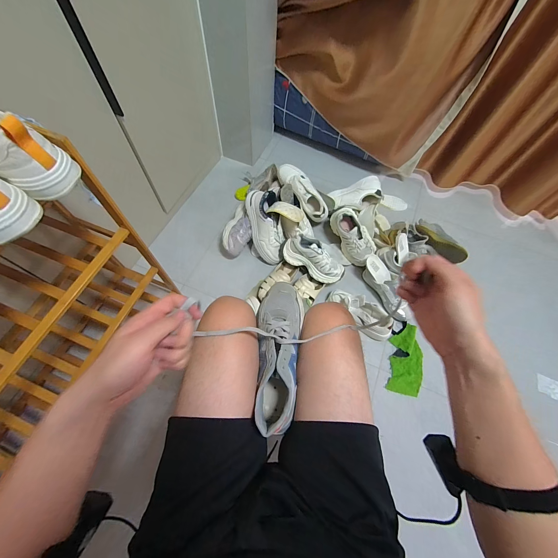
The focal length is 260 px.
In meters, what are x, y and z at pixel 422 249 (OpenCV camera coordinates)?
(0.603, -0.125, 1.095)

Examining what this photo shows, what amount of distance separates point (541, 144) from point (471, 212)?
38.6cm

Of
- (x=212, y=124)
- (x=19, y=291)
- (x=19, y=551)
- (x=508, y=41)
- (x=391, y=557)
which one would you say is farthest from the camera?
(x=212, y=124)

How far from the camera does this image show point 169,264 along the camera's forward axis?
3.553 ft

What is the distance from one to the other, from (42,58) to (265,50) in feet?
2.61

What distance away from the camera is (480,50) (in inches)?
33.40

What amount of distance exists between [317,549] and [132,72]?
45.47 inches

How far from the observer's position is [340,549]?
0.36 metres

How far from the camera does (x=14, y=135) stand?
33.0 centimetres

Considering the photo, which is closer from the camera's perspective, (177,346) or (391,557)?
(177,346)

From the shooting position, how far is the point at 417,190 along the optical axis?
137.8 centimetres

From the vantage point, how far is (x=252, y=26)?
2.968ft

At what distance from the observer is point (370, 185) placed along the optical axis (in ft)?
3.65

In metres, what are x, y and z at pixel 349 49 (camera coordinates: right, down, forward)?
(0.265, -0.866, 0.982)

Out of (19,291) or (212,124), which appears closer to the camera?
(19,291)

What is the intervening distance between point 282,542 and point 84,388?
33.2 centimetres

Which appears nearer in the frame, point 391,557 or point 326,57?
point 391,557

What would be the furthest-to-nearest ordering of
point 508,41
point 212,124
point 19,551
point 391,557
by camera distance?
point 212,124 → point 508,41 → point 391,557 → point 19,551

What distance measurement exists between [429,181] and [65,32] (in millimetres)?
1549

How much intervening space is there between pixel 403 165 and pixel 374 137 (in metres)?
0.23

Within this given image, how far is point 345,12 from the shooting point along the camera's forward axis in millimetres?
910

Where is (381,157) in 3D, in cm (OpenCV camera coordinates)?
(49.8, -59.1, 126.3)

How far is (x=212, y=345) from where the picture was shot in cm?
46.6
